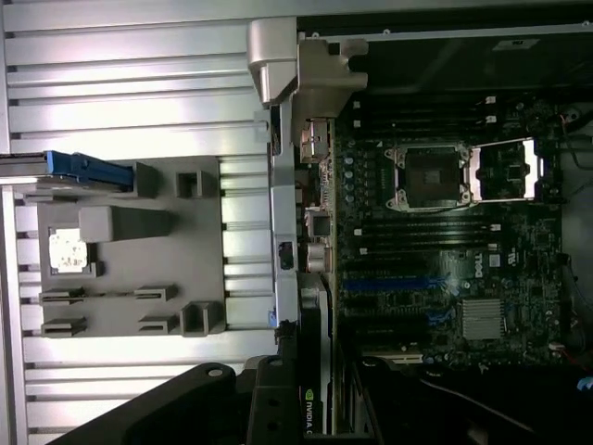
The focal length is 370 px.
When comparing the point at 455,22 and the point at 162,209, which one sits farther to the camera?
the point at 162,209

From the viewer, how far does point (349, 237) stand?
0.407 metres

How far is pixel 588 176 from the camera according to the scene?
0.410 m

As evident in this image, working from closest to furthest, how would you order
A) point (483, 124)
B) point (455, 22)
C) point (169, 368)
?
point (455, 22) → point (483, 124) → point (169, 368)

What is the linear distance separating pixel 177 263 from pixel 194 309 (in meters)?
0.057

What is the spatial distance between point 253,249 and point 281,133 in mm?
187

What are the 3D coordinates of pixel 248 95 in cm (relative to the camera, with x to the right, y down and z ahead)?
(-5.5, -15.3, 42.5)

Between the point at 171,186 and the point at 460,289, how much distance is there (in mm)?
350

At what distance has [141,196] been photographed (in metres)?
0.395

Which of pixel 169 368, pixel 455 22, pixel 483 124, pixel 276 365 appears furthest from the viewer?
pixel 169 368

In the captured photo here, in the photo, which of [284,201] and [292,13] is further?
[292,13]

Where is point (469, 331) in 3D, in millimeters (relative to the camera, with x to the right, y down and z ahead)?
(192, 115, 401)

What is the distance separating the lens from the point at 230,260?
432 millimetres

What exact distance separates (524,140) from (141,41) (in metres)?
0.437

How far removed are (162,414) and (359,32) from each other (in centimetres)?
26.1

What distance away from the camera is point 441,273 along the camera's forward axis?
0.406 metres

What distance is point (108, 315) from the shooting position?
0.431m

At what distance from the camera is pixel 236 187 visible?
429mm

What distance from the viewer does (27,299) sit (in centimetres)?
44.5

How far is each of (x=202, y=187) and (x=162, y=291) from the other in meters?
0.125

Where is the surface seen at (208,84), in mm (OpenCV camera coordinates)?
(-102, -167, 426)

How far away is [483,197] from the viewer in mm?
392

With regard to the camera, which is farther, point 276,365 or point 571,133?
point 571,133
